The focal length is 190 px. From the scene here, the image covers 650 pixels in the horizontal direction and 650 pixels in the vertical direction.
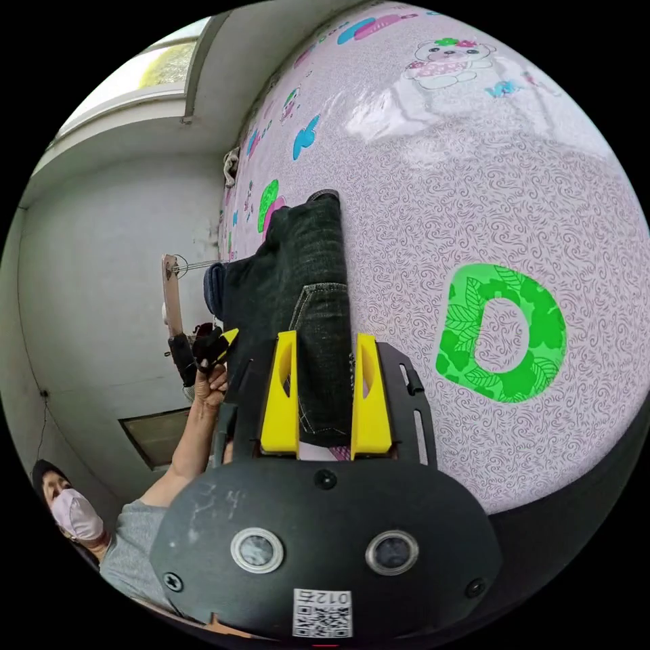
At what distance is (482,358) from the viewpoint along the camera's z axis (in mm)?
94

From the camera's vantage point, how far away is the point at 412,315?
133mm

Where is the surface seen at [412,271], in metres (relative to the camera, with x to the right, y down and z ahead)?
(0.063, -0.045, 0.128)

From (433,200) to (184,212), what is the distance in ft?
5.706

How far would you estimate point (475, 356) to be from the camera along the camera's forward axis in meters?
0.097

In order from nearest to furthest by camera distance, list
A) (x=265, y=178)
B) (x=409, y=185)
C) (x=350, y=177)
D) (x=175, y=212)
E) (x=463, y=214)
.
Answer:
(x=463, y=214) → (x=409, y=185) → (x=350, y=177) → (x=265, y=178) → (x=175, y=212)

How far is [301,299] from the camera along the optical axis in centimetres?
17.4

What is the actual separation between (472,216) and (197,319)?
1.692 m

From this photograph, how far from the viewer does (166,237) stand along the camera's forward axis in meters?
1.044

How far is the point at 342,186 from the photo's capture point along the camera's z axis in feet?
0.563

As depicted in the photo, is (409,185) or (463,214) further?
(409,185)

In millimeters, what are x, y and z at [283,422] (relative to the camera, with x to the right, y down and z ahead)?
(-16, 34, 67)

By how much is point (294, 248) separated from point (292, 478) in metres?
0.194

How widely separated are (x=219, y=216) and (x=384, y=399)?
1.750 meters

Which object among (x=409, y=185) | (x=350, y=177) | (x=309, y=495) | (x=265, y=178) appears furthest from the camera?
(x=265, y=178)

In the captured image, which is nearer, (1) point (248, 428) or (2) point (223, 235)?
(1) point (248, 428)

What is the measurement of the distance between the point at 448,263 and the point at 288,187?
30.6 cm

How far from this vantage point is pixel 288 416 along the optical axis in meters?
0.069

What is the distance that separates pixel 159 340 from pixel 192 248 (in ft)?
2.586

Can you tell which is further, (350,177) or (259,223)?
(259,223)

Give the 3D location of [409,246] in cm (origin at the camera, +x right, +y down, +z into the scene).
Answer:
(6.3, -6.4, 12.6)

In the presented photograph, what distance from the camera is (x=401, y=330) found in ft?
0.467

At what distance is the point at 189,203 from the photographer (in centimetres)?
106.2
